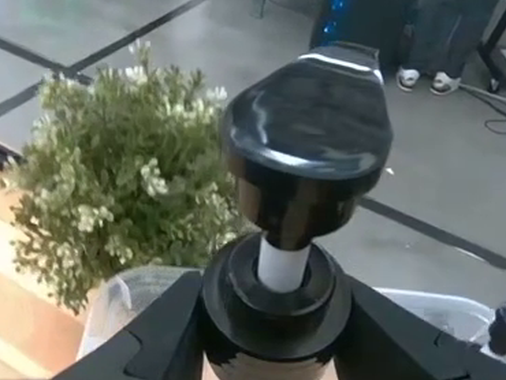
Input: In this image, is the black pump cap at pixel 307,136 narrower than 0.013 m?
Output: No
